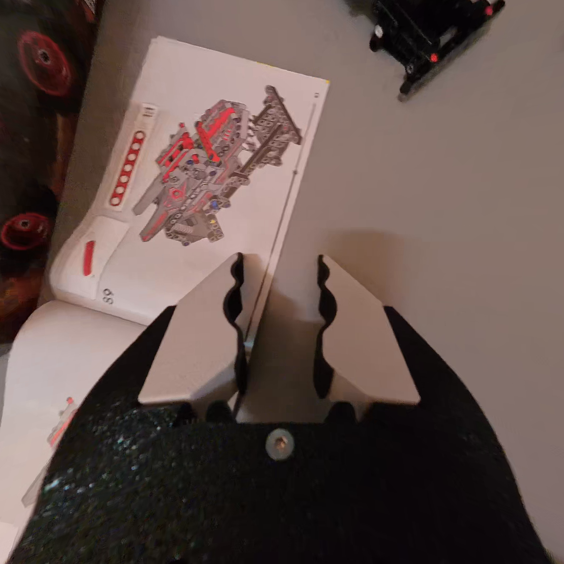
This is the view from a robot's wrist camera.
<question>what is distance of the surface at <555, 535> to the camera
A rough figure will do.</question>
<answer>14 centimetres</answer>
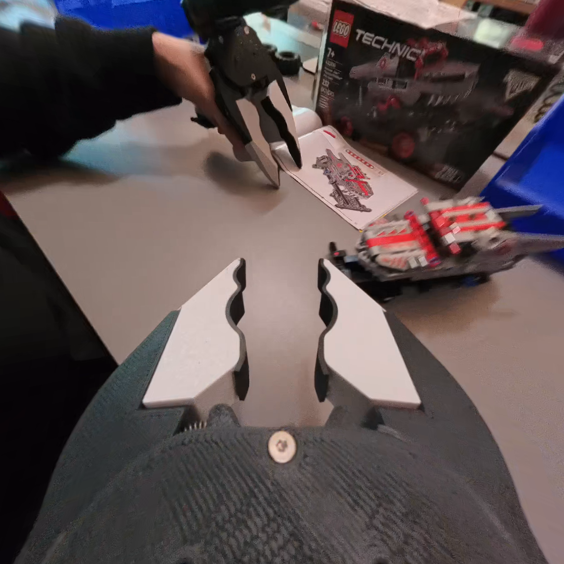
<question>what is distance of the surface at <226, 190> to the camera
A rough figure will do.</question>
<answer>31 centimetres</answer>
